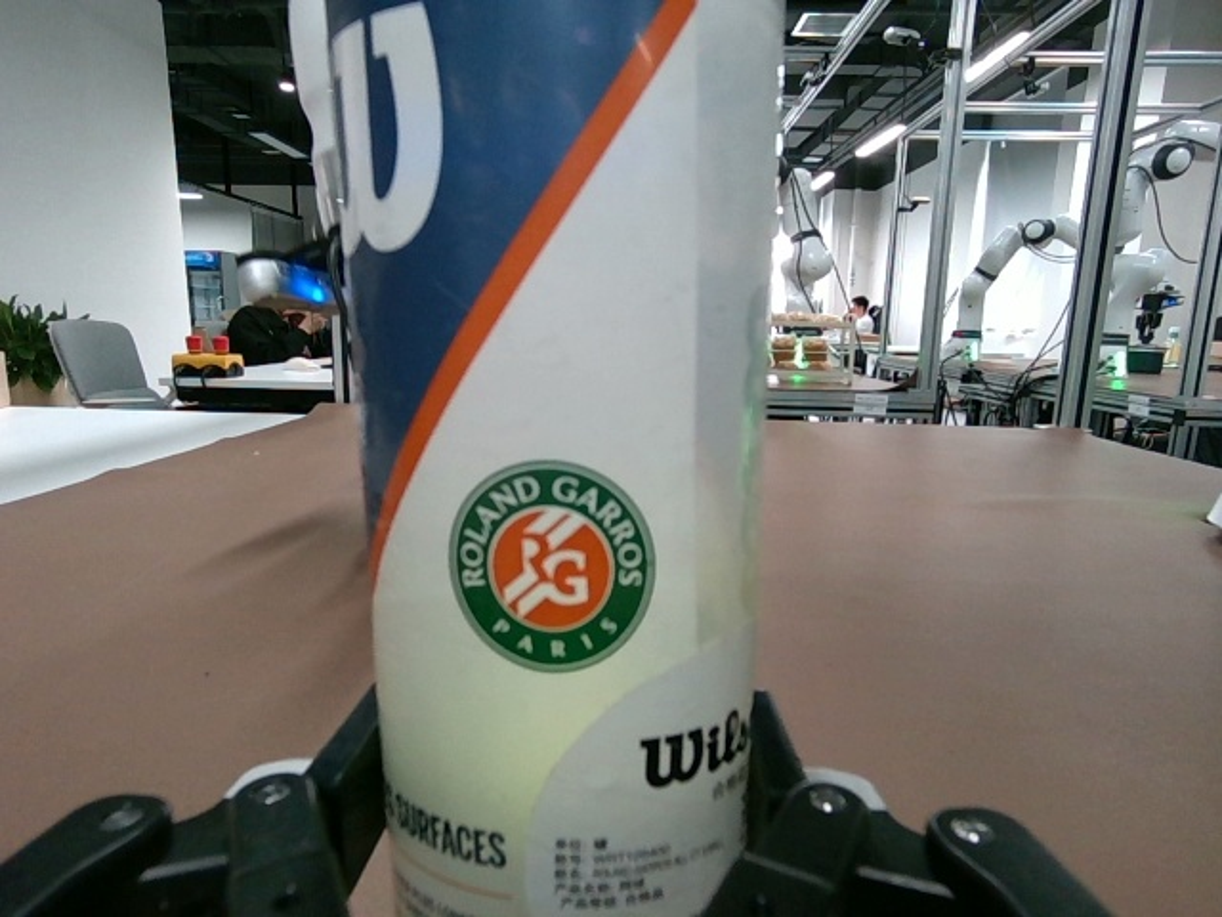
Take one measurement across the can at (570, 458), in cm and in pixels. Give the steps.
Actual span ≈ 5.7 cm
Edges: (365, 458), (753, 458)
Apparent span = 753 − 365 = 388 px
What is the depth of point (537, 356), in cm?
9.4
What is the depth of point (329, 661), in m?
0.33
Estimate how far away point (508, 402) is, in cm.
9.6
